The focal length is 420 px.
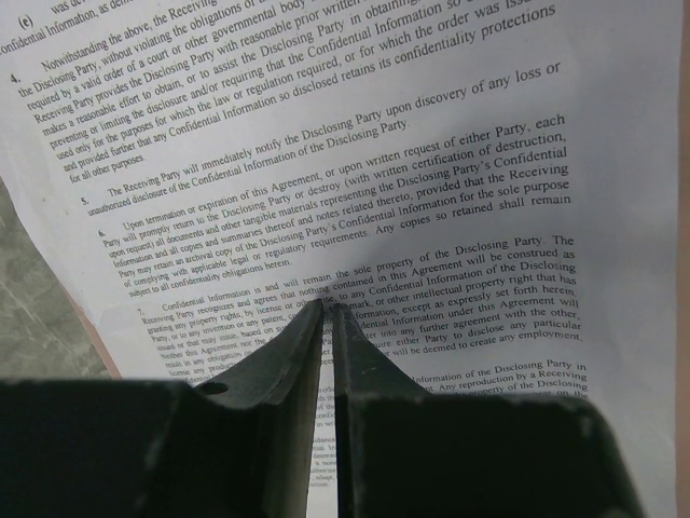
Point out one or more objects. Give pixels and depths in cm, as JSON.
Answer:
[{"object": "files", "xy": [377, 161], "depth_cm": 12.8}]

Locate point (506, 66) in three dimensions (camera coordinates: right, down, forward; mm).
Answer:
(43, -52, 111)

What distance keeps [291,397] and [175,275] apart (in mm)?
97

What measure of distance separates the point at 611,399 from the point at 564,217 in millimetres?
70

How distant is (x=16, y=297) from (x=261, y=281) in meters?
0.116

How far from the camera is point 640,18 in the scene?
0.102 metres

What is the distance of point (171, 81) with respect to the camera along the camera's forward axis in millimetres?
130

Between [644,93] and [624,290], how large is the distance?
0.189 feet

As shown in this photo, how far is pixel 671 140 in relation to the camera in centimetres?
11.2

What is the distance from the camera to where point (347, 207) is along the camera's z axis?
0.448 feet

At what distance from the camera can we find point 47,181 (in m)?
0.153

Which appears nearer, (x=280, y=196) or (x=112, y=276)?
(x=280, y=196)

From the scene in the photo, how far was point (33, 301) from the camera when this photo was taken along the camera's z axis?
0.593ft

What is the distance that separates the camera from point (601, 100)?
0.111 m

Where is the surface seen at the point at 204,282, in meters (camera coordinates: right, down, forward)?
(-0.052, 0.008, 0.159)

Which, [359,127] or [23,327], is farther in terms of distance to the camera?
[23,327]

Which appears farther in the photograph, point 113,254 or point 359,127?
point 113,254

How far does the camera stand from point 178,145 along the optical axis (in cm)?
13.8
